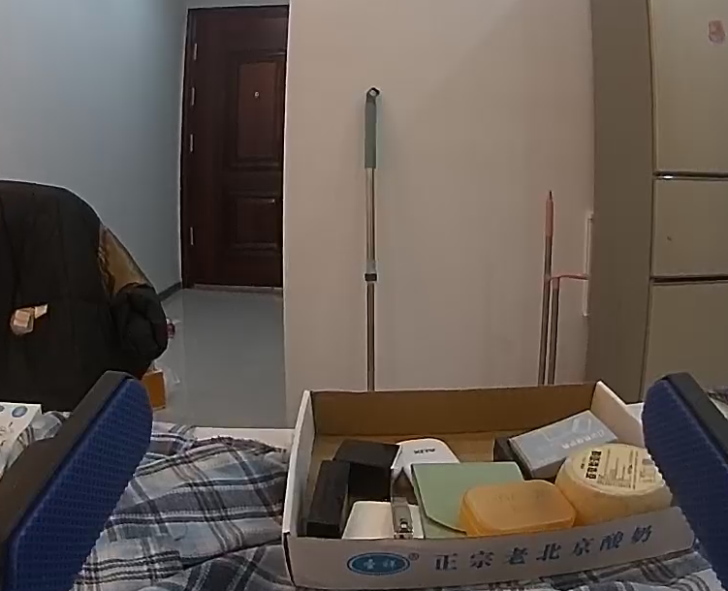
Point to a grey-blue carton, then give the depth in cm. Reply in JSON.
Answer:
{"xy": [556, 438], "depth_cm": 39.1}

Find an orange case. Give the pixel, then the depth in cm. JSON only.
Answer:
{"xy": [517, 508], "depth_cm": 30.5}

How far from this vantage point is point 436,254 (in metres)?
1.77

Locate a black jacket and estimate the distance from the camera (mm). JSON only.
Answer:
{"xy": [31, 284], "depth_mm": 1305}

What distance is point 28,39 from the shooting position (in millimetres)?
2135

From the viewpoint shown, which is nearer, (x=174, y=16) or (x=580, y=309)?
(x=580, y=309)

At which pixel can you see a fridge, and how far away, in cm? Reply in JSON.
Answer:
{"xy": [711, 131], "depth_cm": 120.5}

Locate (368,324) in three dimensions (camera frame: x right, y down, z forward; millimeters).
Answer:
(14, 86, 1793)

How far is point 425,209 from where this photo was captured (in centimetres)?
175.1

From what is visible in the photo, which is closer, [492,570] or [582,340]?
[492,570]

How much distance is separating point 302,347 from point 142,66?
103.16 inches

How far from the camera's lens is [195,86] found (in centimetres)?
422.1

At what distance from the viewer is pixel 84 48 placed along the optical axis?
8.774 ft

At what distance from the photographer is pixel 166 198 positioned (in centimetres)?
411.9

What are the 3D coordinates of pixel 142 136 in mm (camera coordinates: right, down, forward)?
(-1456, -992, 3584)

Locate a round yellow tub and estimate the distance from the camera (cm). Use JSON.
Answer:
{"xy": [612, 483], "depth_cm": 30.7}

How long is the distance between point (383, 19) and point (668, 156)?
3.070 ft

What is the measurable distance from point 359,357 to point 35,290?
965mm

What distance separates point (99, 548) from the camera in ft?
0.92

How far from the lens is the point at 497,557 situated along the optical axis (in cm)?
29.1

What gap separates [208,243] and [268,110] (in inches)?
43.23

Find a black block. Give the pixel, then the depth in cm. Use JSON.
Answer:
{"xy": [343, 483], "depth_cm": 34.8}

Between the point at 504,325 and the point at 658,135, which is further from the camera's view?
the point at 504,325
